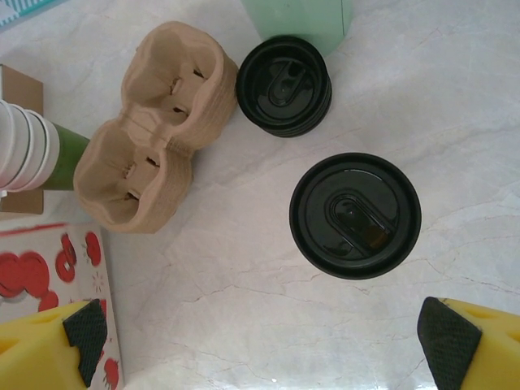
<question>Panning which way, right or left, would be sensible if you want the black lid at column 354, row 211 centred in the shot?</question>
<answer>Right.</answer>
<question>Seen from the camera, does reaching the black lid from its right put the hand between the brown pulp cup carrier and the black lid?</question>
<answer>No.</answer>
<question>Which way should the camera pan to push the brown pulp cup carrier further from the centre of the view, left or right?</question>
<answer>Right.</answer>
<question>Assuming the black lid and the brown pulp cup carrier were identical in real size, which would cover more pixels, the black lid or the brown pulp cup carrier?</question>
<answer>The black lid.</answer>
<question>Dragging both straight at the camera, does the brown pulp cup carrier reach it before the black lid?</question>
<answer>No.</answer>
